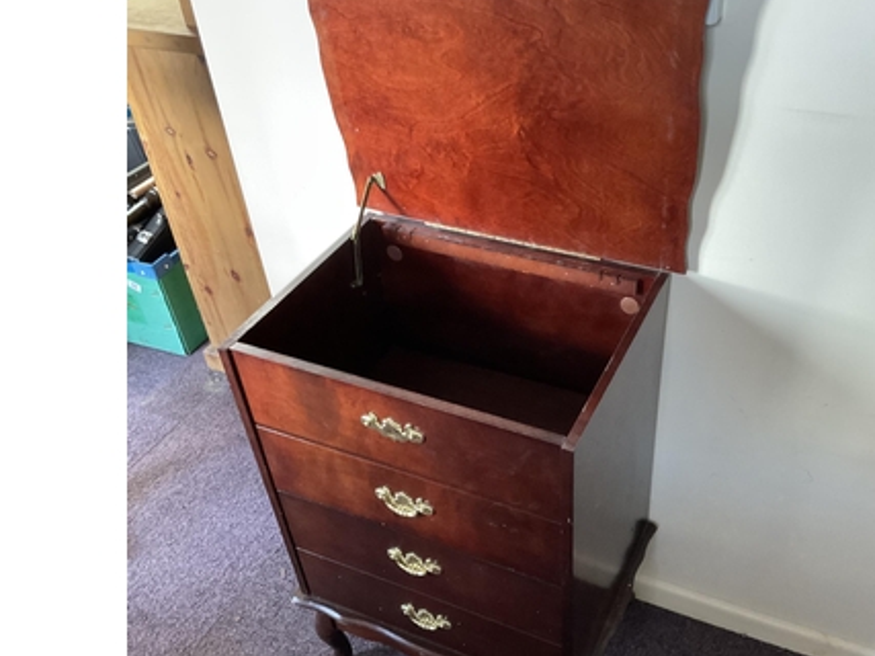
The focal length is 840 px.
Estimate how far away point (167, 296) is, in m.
2.125
